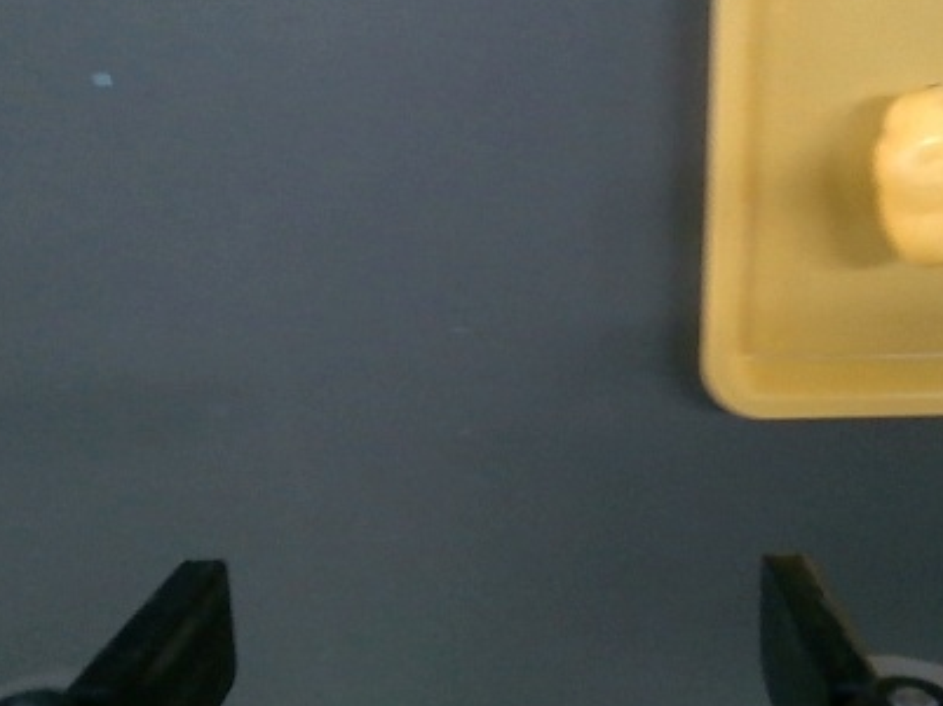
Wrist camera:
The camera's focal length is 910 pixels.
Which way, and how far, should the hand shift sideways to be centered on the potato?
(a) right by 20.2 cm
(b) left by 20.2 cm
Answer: (a) right by 20.2 cm
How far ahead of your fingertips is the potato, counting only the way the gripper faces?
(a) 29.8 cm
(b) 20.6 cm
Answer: (a) 29.8 cm
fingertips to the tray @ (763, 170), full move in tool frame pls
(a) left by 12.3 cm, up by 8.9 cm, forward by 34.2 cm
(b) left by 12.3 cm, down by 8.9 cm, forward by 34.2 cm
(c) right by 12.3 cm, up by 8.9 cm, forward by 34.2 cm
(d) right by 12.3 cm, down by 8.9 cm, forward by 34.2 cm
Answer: (c) right by 12.3 cm, up by 8.9 cm, forward by 34.2 cm
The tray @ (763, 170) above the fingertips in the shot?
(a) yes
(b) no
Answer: (a) yes
